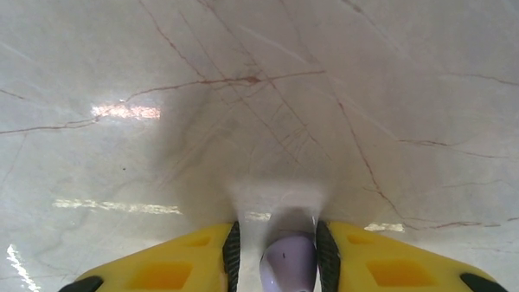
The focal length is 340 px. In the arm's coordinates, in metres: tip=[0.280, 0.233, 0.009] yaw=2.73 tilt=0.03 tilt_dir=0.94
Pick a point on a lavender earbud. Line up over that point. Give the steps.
Lavender earbud: pixel (290, 275)
Spot straight below the gripper: (278, 239)
Error right in the picture ≈ 0.003 m
Error up in the picture ≈ -0.002 m
Picture right, in the arm's axes = (cos(yaw), sin(yaw)) = (cos(2.73), sin(2.73)) = (-0.916, 0.400)
Picture up, in the arm's axes = (-sin(yaw), cos(yaw)) = (-0.400, -0.916)
Move = error right × picture right + error up × picture up = 0.003 × (-0.916, 0.400) + (-0.002) × (-0.400, -0.916) = (-0.002, 0.003) m
Goal = tip + move = (0.280, 0.233) + (-0.002, 0.003) = (0.278, 0.236) m
Length of the move = √((-0.002)² + 0.003²) = 0.004 m
Lined up to begin with (within 0.02 m)? 0.004 < 0.02, so yes
